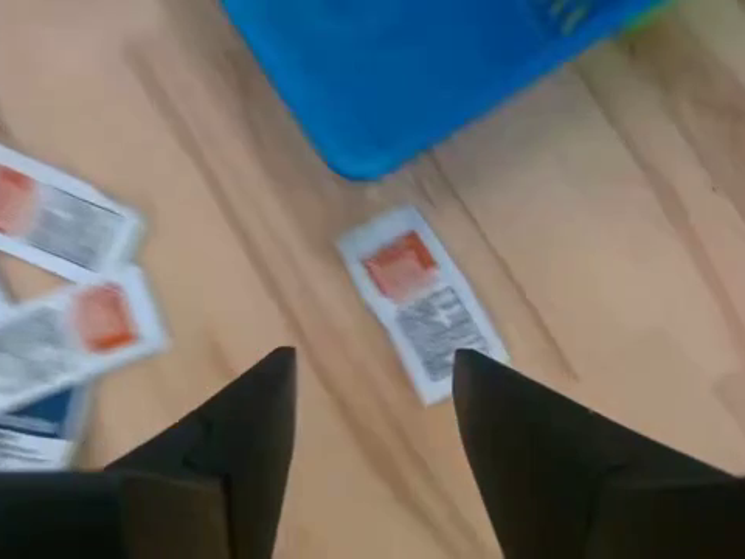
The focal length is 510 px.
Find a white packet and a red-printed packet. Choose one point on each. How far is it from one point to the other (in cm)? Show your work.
White packet: pixel (412, 284), depth ≈ 16.6 cm
Red-printed packet: pixel (76, 333), depth ≈ 16.4 cm
Offset across the image ≈ 11.0 cm
Depth offset = 16.6 - 16.4 = 0.2 cm
Distance = √(offset across the image² + depth offset²) = √(11.0² + 0.2²) = 11.0 cm
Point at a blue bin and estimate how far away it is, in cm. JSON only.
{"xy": [387, 69], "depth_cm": 17.2}
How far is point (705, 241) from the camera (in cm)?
16.7
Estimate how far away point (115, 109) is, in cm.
17.3
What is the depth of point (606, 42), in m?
0.17
